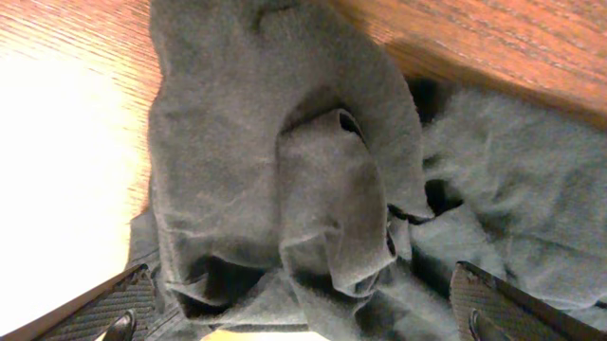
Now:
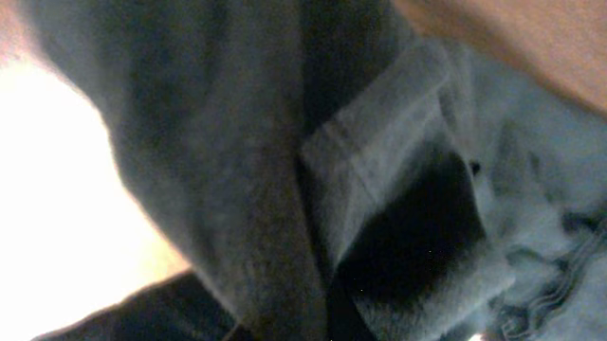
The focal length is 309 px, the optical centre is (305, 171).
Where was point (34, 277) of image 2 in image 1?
out of view
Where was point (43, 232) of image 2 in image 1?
out of view
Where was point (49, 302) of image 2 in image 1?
out of view
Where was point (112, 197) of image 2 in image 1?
out of view
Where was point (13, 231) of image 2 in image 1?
out of view
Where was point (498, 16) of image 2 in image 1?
out of view
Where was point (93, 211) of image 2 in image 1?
out of view
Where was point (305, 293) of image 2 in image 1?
on the gripper
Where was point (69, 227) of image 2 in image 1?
out of view
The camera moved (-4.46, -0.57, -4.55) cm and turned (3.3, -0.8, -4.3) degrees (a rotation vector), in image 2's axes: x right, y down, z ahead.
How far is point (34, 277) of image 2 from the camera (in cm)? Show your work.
Match in image 1: out of view, so can't triangulate
Estimated depth: about 22.5 cm
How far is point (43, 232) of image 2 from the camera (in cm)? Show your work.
Match in image 1: out of view, so can't triangulate
Estimated depth: about 20.9 cm
